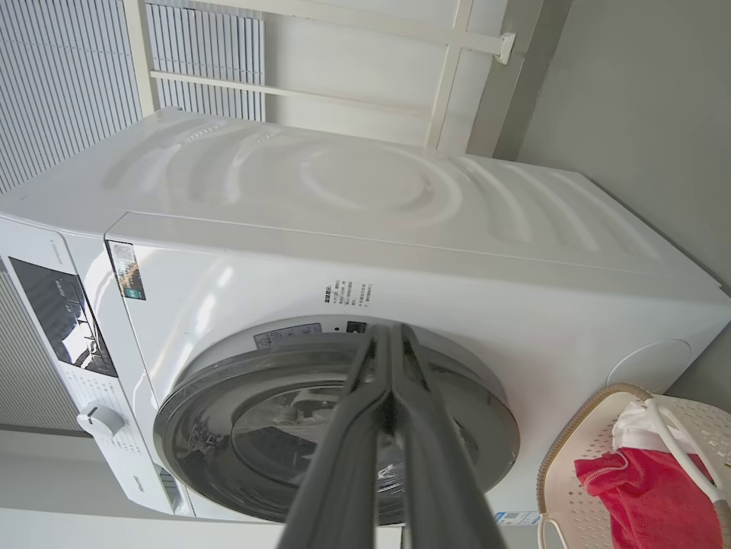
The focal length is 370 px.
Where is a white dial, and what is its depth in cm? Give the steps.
Location: (100, 420)
Edge pixels: (82, 410), (117, 431)
Apparent size = √((117 - 82)² + (431 - 410)²) = 41 px
Physical size ≈ 5.6 cm
Distance from the camera = focal length × physical size / apparent size = 370 × 5.6 / 41 = 50.5 cm
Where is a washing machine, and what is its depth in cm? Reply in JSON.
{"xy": [218, 242], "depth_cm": 37.4}
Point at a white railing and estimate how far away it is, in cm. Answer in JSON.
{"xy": [455, 36], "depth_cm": 102.3}
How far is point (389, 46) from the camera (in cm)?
109.3
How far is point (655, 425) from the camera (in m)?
0.385
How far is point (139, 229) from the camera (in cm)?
37.3
